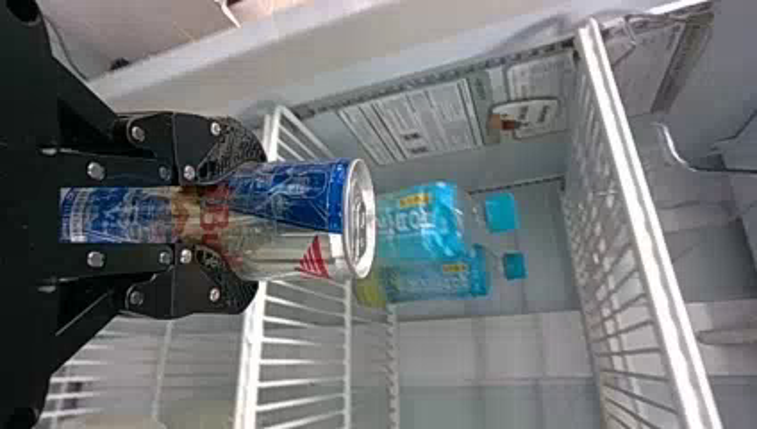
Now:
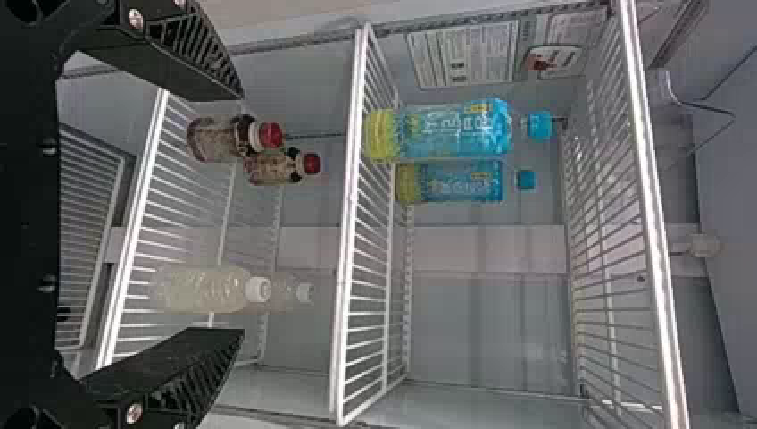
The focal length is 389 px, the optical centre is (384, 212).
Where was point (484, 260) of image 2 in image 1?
[485, 362]
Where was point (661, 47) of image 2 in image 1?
[660, 86]
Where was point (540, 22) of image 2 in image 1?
[493, 77]
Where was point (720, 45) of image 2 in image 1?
[740, 74]
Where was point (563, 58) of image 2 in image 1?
[535, 113]
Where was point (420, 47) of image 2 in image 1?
[359, 122]
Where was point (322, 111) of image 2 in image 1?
hidden
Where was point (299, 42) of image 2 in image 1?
hidden
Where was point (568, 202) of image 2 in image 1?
[581, 281]
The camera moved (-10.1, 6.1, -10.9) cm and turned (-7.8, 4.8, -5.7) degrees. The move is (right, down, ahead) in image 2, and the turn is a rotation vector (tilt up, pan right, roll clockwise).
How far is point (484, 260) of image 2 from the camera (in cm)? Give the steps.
Match in image 1: (485, 362)
Lens distortion: small
Corrected for the turn = (485, 362) rotated by (7.8, -4.8, 5.7) degrees = (436, 309)
Shift in y = 309 − 260 = 49 px
Pixels from centre = 309 − 212 = 97 px
Depth = (focal length × move down − pixels from centre × move ahead) ÷ shift = (389 × 6.1 − 97 × (-10.9)) ÷ 49 = (2372.9 − (-1057.3)) ÷ 49 = 3430.2 ÷ 49 = 70.0 cm
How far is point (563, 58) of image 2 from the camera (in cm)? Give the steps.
Match in image 1: (535, 113)
Lens distortion: small
Corrected for the turn = (535, 113) rotated by (7.8, -4.8, 5.7) degrees = (516, 73)
Shift in x = 516 − 563 = -47 px
Pixels from centre = 516 − 384 = 132 px
Depth = (focal length × move right − pixels from centre × move ahead) ÷ shift = (389 × (-10.1) − 132 × (-10.9)) ÷ (-47) = (-3928.9 − (-1438.8)) ÷ (-47) = -2490.1 ÷ (-47) = 53.0 cm
